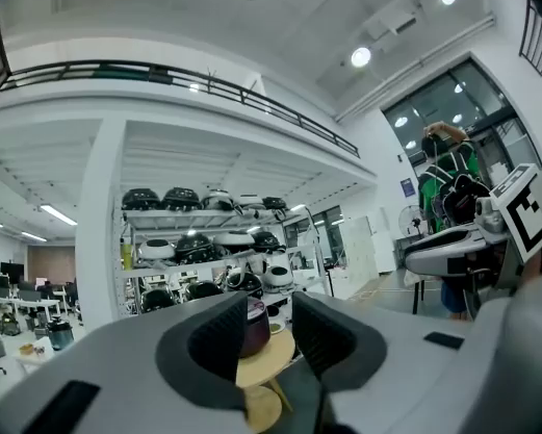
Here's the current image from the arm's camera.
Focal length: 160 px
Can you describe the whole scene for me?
This is a wide-angle view of a bright, high-ceilinged workspace with a railed upper level and white shelves full of rounded black and white equipment. In the foreground, two ridged black gripper fingers reach toward a dark, rounded object, with a small round wooden table beyond. A person in green stands on the right near a tall window, and desks can be seen far off on the left.
how about the point at x=291, y=156, is it farther than 9 feet from the camera
Yes or no?
No.
For the point at x=168, y=217 and the point at x=257, y=327, which is farther from the camera?
point at x=168, y=217
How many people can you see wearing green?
There is one person wearing green.
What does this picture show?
A gripper's black fingers hold a dark, rounded object in a large white indoor workspace, with shelves of black and white equipment behind and a person in green on the right.
how far the point at x=260, y=127 from the point at x=324, y=199
(Unit: feet) Number only.
13.0
